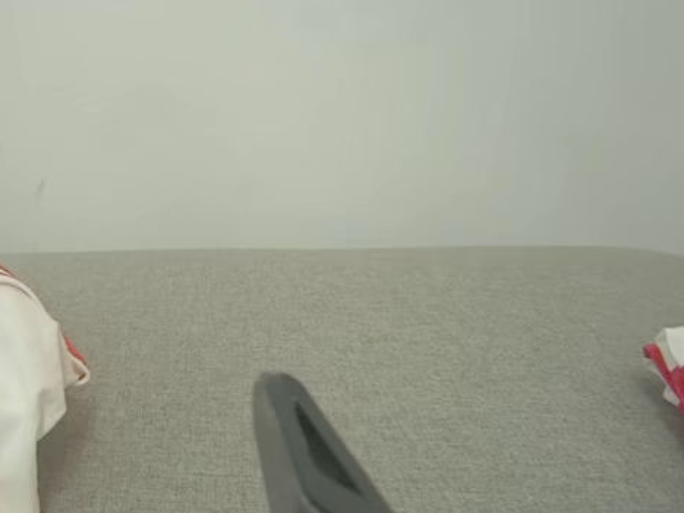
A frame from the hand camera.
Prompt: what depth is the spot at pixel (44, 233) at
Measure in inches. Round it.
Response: 24 inches

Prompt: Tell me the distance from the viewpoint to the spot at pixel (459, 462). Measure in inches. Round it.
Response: 11 inches

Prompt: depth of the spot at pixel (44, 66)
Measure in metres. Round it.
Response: 0.57 metres

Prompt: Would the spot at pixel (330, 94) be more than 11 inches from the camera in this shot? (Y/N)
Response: Y

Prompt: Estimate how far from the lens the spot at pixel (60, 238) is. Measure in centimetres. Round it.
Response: 62 centimetres

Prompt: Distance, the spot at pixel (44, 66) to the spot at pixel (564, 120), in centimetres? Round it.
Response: 42 centimetres

